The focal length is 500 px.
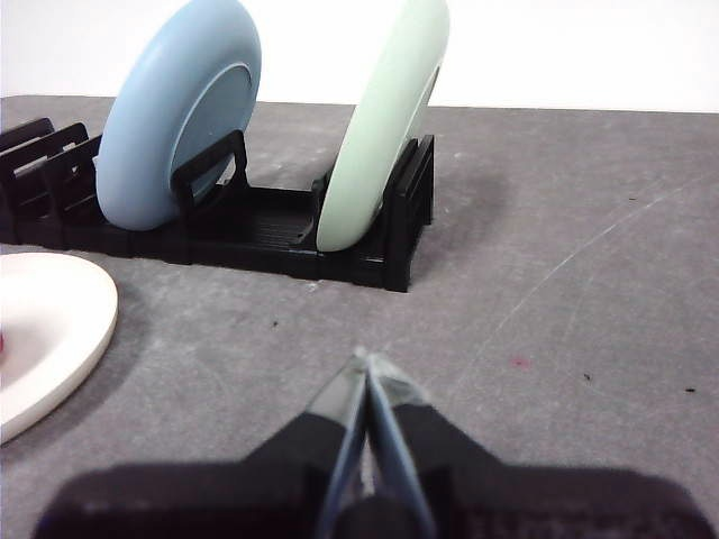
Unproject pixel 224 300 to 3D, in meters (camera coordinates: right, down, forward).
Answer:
(-0.104, 0.023, 0.366)

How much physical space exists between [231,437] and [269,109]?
0.605 metres

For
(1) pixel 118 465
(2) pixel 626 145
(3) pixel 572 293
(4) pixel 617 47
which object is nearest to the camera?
(1) pixel 118 465

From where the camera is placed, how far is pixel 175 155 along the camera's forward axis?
361 mm

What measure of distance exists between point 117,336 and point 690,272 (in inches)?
15.80

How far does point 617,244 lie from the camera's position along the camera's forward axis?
0.403 meters

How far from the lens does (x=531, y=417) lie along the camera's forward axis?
266mm

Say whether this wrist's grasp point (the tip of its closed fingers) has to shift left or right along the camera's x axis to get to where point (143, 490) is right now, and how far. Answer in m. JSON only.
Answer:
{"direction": "left", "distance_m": 0.024}

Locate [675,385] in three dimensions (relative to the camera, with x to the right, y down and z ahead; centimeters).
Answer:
(16.8, 6.5, 27.9)

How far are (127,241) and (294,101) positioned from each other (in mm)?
463

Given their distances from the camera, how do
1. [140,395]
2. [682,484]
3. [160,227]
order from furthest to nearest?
[160,227]
[140,395]
[682,484]

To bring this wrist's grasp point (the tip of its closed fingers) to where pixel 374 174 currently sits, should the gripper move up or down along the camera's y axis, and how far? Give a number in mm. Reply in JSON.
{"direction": "up", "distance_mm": 81}

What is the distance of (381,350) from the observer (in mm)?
314

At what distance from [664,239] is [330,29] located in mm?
545

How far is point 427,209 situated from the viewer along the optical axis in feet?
1.455

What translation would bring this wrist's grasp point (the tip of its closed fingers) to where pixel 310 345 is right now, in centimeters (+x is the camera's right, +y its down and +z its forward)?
(-3.7, 2.3, 18.7)

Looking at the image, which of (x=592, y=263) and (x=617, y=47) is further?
(x=617, y=47)

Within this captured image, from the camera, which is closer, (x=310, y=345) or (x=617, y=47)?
(x=310, y=345)

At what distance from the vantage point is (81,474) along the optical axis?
249mm

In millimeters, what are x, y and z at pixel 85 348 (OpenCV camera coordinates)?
(-166, 48, 300)

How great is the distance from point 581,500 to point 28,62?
1112 mm

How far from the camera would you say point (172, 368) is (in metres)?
0.310

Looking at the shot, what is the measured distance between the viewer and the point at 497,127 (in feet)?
2.138

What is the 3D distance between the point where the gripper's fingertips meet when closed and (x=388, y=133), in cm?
18.5

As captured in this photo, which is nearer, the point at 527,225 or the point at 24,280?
the point at 24,280

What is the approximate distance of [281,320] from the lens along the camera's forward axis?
0.343 m

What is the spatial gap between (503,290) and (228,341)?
0.629 ft
